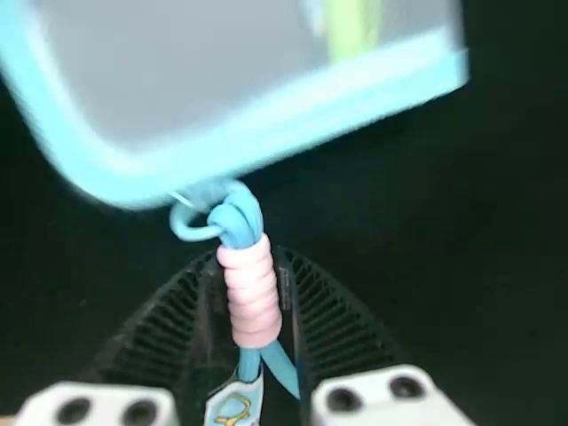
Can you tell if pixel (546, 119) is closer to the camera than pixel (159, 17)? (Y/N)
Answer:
N
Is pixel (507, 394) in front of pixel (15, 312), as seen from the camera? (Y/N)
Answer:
N
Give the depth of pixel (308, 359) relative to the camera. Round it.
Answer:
around 4 inches
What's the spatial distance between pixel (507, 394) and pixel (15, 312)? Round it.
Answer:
around 9 inches
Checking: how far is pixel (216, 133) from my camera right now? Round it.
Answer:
around 6 inches
